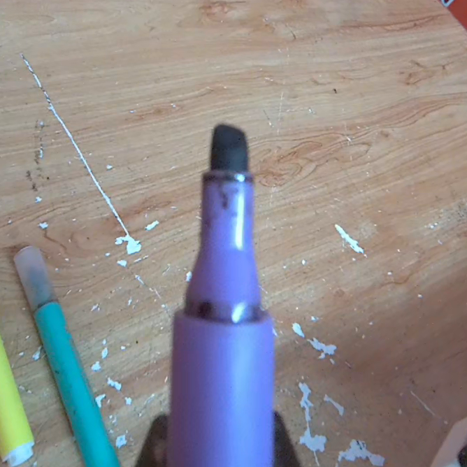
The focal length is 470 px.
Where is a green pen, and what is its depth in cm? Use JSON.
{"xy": [71, 381], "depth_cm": 25.0}
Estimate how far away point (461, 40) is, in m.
0.613
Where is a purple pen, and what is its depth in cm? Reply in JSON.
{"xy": [220, 427], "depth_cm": 6.1}
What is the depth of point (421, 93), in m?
0.519
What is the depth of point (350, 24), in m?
0.551
